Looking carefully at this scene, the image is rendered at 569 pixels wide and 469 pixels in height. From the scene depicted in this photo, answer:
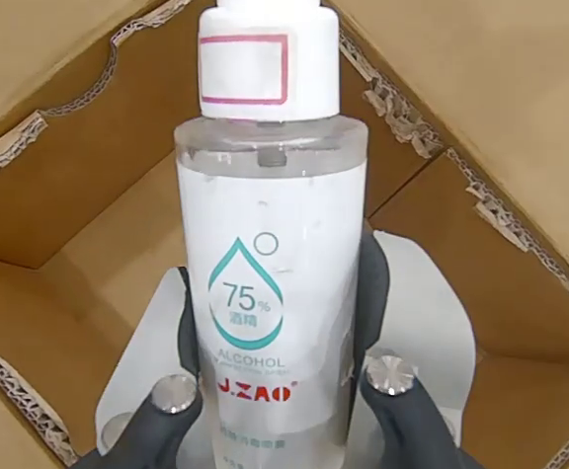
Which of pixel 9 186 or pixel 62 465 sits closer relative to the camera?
pixel 62 465

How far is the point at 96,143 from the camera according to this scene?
29.0 centimetres

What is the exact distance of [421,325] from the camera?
9.5 cm

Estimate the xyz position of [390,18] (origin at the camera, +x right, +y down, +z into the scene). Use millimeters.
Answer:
(51, -104, 231)

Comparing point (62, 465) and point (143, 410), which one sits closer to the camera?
point (143, 410)

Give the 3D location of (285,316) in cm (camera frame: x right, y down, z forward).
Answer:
(0.0, 1.8, 9.9)

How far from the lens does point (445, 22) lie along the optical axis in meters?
0.23

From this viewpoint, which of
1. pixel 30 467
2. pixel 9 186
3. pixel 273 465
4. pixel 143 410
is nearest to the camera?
pixel 143 410

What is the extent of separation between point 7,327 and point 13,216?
7.3 cm

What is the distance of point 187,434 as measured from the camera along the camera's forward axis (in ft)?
0.28

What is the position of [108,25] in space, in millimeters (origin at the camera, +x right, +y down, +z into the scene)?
(-84, -97, 226)

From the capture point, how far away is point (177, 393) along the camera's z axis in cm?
8.7

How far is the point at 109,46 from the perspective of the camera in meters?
0.24

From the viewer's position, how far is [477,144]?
0.735ft

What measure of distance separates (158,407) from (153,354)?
0.65 inches

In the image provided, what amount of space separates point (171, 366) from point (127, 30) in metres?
0.20

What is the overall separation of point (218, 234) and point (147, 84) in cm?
21.5

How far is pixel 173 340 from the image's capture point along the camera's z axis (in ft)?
0.33

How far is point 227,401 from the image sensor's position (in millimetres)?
109

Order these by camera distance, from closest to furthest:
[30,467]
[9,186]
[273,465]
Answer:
[273,465]
[30,467]
[9,186]

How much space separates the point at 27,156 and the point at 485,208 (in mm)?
236

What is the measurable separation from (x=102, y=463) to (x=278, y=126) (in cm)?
6.5
